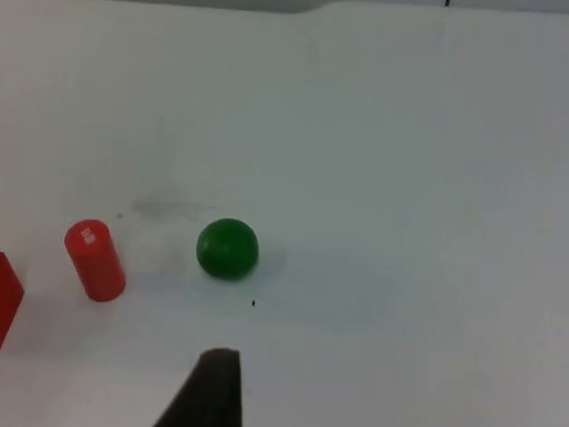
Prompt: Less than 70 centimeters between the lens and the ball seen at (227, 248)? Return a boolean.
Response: True

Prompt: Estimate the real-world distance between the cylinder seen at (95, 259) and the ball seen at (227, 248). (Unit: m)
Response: 0.089 meters.

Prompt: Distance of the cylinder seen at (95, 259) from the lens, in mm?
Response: 438 millimeters.

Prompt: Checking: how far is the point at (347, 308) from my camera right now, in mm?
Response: 473 millimeters.

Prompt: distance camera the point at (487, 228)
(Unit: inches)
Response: 20.5 inches.

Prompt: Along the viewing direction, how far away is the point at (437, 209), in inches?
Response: 21.0 inches.

